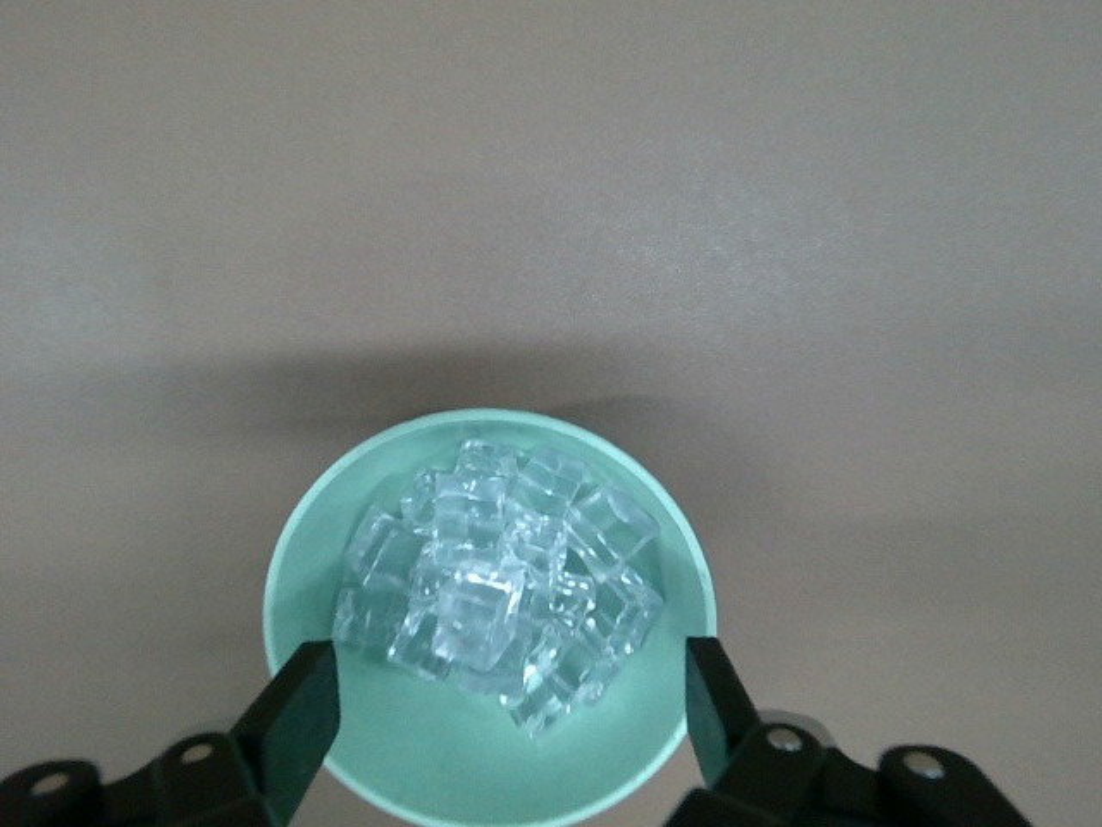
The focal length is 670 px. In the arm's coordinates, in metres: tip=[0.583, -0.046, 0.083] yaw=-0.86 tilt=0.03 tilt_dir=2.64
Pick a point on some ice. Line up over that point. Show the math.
Ice: pixel (610, 526)
Where the gripper would land: (525, 573)
Gap right in the picture: about 0.028 m
Gap up in the picture: about 0.017 m
Picture right, in the arm's axes = (cos(yaw), sin(yaw)) = (cos(-0.86), sin(-0.86)) = (0.652, -0.758)
Picture up, in the arm's axes = (-sin(yaw), cos(yaw)) = (0.758, 0.652)
Move = gap right * picture right + gap up * picture up = 0.028 * (0.652, -0.758) + 0.017 * (0.758, 0.652) = (0.031, -0.010) m
Target = tip + move = (0.583, -0.046) + (0.031, -0.010) = (0.614, -0.056) m
Distance to move = sqrt(0.031^2 + (-0.010)^2) = 0.033 m
Lined up before the move (within 0.02 m)? 0.033 >= 0.02, so no
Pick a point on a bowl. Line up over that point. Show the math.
Bowl: pixel (426, 750)
Where the gripper would land: (525, 573)
Gap right in the picture: about -0.034 m
Gap up in the picture: about -0.058 m
Picture right, in the arm's axes = (cos(yaw), sin(yaw)) = (cos(-0.86), sin(-0.86)) = (0.652, -0.758)
Picture up, in the arm's axes = (-sin(yaw), cos(yaw)) = (0.758, 0.652)
Move = gap right * picture right + gap up * picture up = -0.034 * (0.652, -0.758) + (-0.058) * (0.758, 0.652) = (-0.066, -0.012) m
Target = tip + move = (0.583, -0.046) + (-0.066, -0.012) = (0.517, -0.058) m
Distance to move = sqrt((-0.066)^2 + (-0.012)^2) = 0.067 m
Lined up before the move (within 0.02 m)? 0.067 >= 0.02, so no
